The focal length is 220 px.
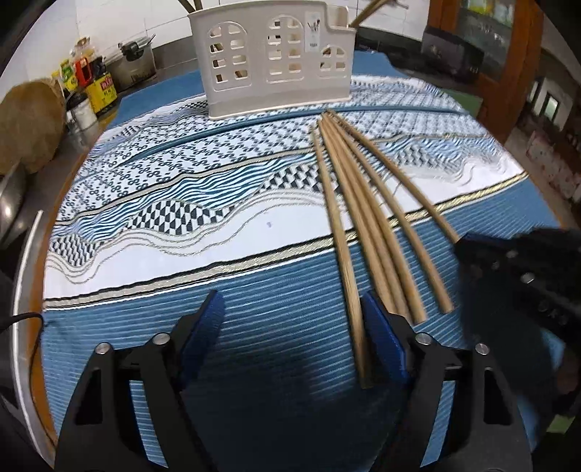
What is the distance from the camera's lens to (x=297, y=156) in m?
0.193

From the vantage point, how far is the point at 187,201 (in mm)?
165

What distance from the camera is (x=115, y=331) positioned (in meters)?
0.106

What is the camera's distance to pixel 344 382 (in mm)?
97

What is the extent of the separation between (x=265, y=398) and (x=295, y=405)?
16 mm

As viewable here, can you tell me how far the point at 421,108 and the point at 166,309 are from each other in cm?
40.4

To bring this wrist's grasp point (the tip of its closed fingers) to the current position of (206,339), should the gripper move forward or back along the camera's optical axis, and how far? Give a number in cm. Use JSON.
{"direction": "back", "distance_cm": 4.6}

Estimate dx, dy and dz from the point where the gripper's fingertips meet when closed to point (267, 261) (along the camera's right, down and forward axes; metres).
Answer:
(-0.015, -0.018, 0.007)

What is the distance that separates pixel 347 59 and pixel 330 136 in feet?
0.413

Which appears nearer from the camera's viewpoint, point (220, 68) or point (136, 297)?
point (136, 297)

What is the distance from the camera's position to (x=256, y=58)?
0.185 m

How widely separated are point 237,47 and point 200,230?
19.5 cm

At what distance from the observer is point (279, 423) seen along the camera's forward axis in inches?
3.35

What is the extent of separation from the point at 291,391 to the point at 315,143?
7.92 inches

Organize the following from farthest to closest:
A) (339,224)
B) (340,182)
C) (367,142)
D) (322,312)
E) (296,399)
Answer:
(367,142) > (340,182) > (339,224) > (322,312) > (296,399)

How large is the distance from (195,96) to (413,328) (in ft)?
1.390

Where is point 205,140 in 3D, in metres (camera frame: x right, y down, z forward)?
(-0.094, -0.101, 0.213)

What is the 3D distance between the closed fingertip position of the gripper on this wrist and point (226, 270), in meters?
0.043

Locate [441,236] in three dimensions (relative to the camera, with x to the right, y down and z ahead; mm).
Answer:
(115, 1, 146)

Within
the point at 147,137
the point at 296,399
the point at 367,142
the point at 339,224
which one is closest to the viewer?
the point at 296,399

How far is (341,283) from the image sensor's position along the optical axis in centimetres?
12.9

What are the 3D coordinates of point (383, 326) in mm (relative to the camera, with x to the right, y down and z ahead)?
(39, 39, 84)

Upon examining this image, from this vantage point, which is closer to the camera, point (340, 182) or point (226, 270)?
point (226, 270)

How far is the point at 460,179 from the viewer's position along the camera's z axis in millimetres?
185

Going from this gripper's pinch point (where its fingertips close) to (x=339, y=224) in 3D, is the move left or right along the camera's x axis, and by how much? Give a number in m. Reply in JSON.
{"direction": "right", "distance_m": 0.031}

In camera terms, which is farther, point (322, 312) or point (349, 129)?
point (349, 129)

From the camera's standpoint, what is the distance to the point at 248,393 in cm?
9.5
